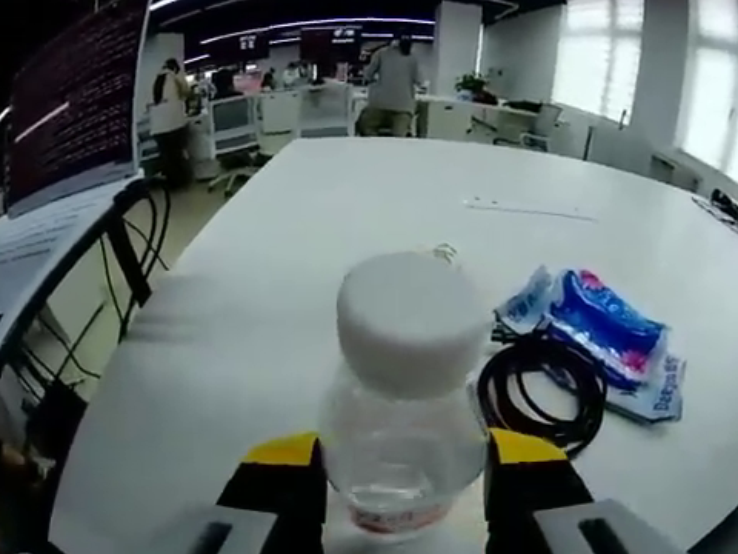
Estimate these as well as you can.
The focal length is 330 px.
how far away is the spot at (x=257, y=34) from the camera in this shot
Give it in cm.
252.1 centimeters.
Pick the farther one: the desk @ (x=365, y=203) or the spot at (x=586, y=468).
The desk @ (x=365, y=203).
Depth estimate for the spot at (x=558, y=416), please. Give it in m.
0.211 meters.
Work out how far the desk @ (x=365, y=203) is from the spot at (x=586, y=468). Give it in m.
0.499 meters.
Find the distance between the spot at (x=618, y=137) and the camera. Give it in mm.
1434 millimeters.
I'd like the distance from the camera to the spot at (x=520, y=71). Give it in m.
4.321 meters.
